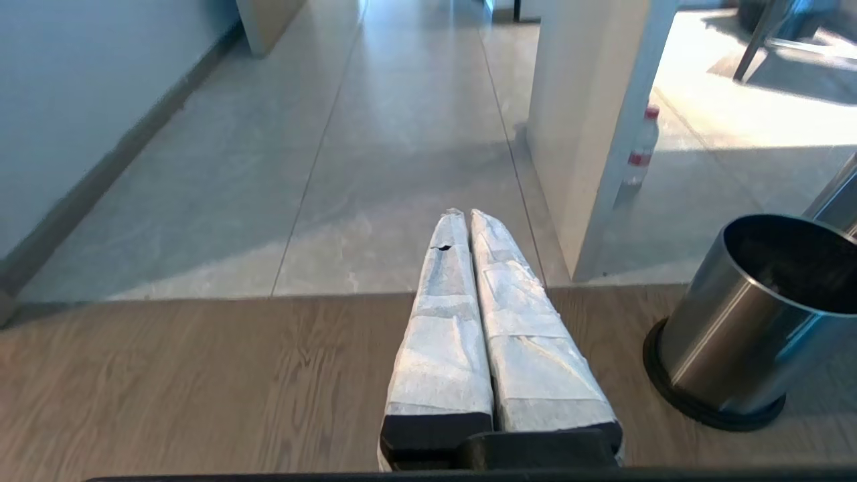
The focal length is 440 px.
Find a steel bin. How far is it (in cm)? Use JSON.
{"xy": [750, 321], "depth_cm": 57.7}
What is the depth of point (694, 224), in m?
1.075
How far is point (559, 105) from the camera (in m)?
0.991
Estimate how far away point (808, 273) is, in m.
0.660
